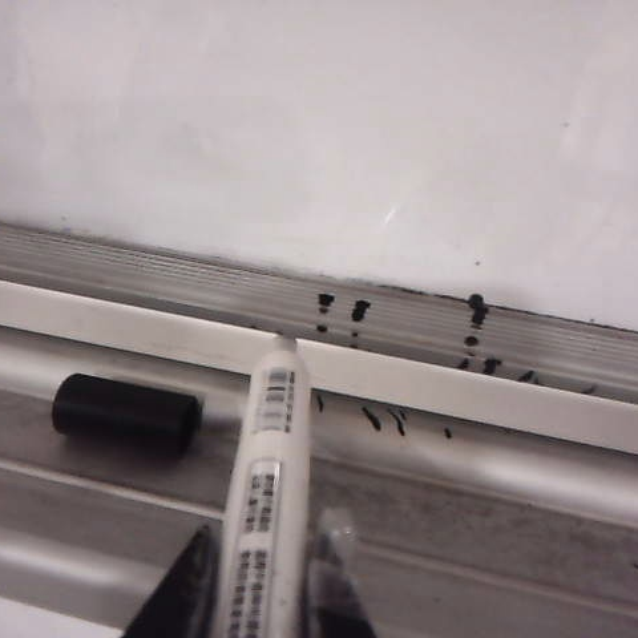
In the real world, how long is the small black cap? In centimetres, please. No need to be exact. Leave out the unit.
3
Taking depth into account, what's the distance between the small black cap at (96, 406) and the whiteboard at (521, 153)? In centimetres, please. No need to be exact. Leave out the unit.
11
